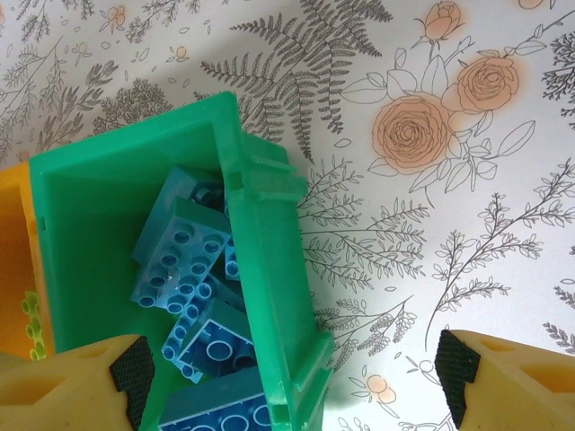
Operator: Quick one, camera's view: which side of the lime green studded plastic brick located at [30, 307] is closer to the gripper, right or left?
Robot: right
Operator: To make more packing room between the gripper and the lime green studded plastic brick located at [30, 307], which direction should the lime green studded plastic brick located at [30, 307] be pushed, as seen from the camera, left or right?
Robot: left
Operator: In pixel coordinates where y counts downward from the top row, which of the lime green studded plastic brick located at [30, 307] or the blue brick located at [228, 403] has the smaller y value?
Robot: the lime green studded plastic brick
